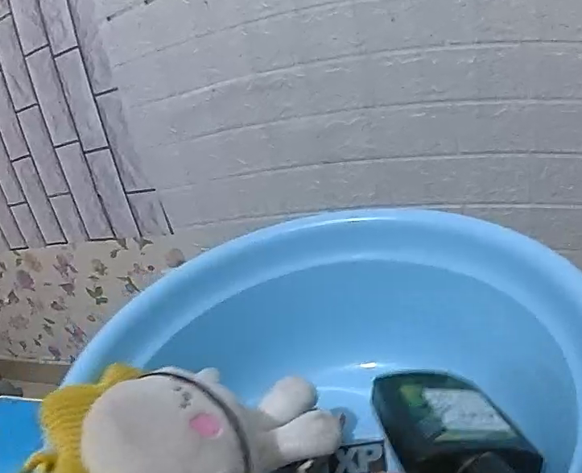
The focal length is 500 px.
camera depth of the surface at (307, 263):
30.5 centimeters.
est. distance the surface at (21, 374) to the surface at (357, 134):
134.5 centimeters.
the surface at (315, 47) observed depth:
63.9 centimeters.
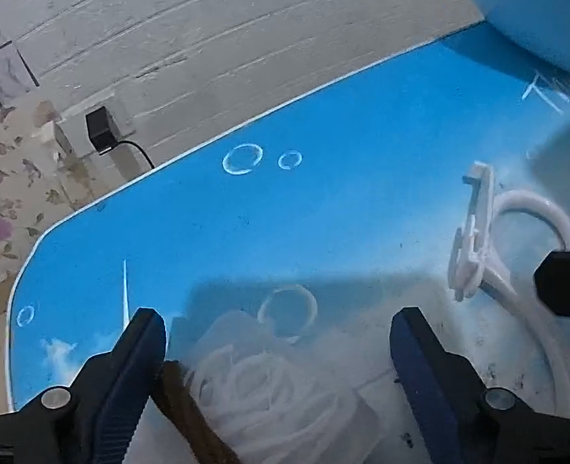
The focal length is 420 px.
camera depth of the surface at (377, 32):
69.2 centimeters.
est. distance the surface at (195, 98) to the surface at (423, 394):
65.5 centimeters.
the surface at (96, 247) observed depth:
15.9 centimeters.
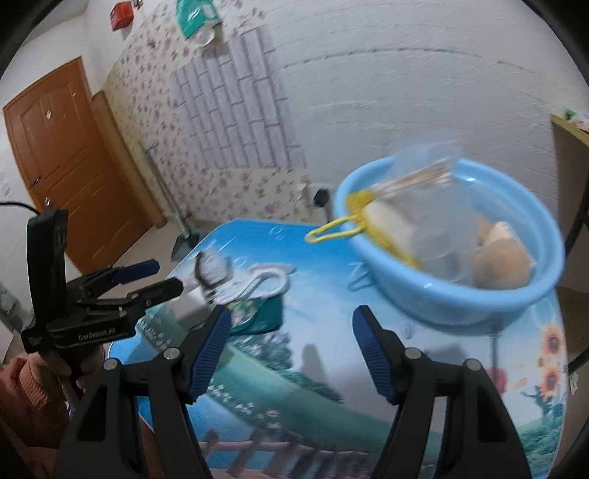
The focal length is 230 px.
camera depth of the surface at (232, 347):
22.4 centimeters.
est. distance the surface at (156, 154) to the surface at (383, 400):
174.6 centimeters.
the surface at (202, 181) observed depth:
124.4 centimeters.
